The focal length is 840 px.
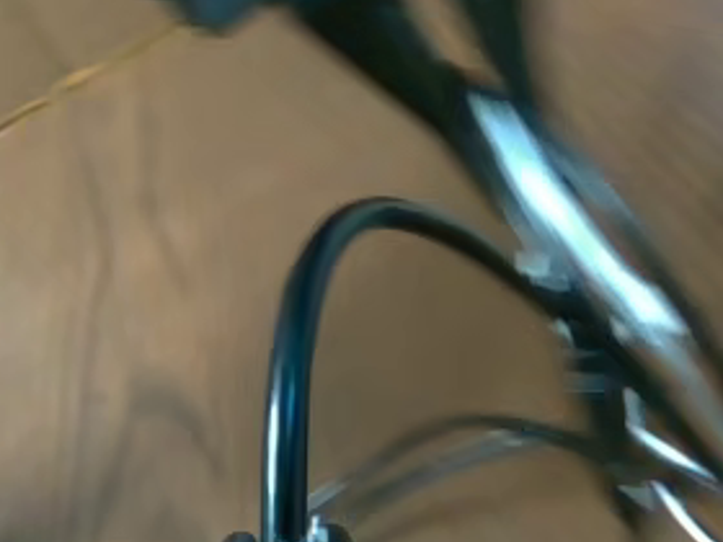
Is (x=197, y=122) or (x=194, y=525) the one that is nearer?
(x=194, y=525)

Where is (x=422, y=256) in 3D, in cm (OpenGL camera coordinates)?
(2.9, 0.7, -42.8)

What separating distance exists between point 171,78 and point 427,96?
1.980 ft

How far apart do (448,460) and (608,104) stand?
8.75 inches

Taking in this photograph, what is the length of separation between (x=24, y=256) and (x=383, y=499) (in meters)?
0.400

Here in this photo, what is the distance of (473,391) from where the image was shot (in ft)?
1.158

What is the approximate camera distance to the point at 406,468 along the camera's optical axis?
0.338 meters

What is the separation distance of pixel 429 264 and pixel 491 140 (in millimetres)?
234

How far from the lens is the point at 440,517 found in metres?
0.314

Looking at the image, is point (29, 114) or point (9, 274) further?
point (29, 114)

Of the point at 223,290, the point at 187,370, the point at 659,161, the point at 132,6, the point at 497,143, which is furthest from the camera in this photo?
the point at 132,6

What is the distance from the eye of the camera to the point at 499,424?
1.100ft

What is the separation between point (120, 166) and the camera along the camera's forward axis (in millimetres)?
654

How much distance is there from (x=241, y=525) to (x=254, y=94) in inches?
15.18

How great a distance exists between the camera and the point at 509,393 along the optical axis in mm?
345

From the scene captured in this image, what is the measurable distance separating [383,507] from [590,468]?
0.079 metres

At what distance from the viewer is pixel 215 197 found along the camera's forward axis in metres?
0.556

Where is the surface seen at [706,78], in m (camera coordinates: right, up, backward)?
(0.168, 0.094, -0.438)

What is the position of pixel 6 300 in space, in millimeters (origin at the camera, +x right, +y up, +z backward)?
(-255, -21, -578)

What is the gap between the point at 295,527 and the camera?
0.090 metres

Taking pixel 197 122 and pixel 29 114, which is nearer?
pixel 197 122

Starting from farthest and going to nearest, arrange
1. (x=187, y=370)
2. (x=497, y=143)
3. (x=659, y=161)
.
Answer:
(x=187, y=370) > (x=659, y=161) > (x=497, y=143)

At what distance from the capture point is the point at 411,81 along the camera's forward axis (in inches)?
7.11
